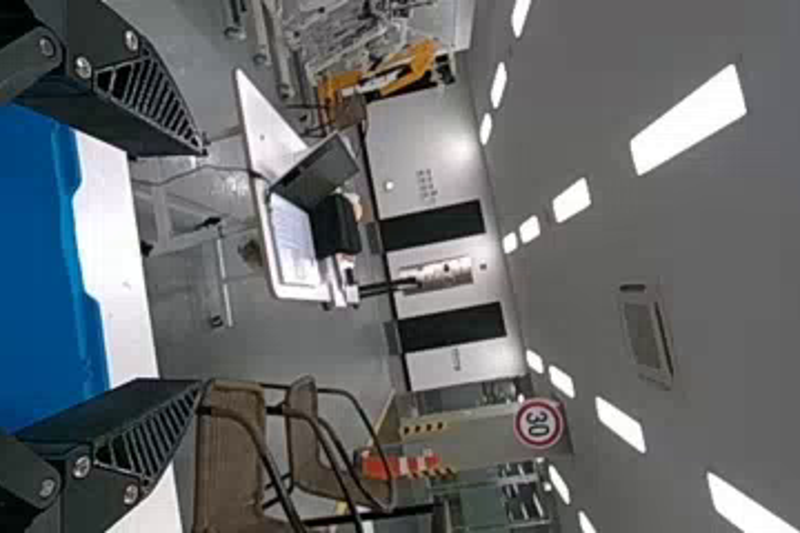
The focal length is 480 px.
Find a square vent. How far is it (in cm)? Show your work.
Pixel: (647, 345)
Endpoints: (638, 282), (654, 381)
Size in the image = sqrt((654 - 638)^2 + (381 - 282)^2) = 100 px
True size: about 81.0 cm
Depth = focal length * true size / size in the image = 480 * 81.0 / 100 = 388.8 cm
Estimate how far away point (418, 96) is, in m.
8.458
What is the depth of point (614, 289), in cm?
451.7
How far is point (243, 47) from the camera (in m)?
3.587
